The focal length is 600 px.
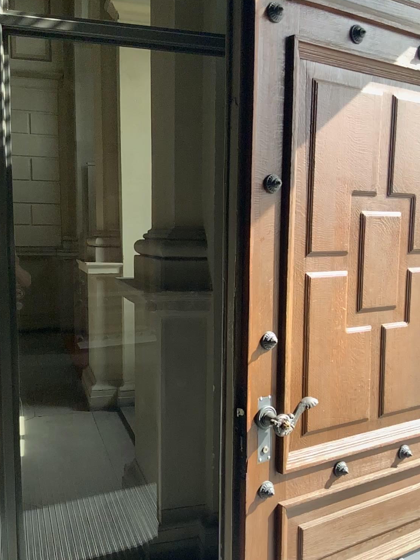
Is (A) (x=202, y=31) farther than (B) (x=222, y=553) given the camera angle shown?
Yes

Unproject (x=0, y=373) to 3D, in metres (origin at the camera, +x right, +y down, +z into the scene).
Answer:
(-0.79, 0.36, 2.26)

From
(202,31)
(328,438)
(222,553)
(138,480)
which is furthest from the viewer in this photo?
(138,480)

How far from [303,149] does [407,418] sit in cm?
121

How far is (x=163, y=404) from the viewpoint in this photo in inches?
116

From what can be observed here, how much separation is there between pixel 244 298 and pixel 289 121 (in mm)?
597

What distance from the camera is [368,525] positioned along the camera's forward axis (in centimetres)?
237

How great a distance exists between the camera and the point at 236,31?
189cm

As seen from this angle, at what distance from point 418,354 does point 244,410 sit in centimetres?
90

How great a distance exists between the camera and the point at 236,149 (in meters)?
1.92

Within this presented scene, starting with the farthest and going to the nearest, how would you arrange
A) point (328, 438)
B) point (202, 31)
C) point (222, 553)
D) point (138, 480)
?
1. point (138, 480)
2. point (202, 31)
3. point (328, 438)
4. point (222, 553)

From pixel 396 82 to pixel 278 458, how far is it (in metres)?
1.44

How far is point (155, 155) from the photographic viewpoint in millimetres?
3239

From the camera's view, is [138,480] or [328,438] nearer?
[328,438]

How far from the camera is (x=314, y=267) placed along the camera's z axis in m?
2.10

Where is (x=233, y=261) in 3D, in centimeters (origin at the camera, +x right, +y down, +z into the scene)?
(8, -6, 195)

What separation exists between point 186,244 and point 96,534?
5.18 ft

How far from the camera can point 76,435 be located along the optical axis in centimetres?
460

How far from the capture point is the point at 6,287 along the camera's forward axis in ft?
7.39

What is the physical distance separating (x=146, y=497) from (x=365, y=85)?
2.26m

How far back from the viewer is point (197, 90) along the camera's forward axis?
275 centimetres

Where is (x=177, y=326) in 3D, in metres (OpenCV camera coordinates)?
(-0.16, 0.22, 2.87)
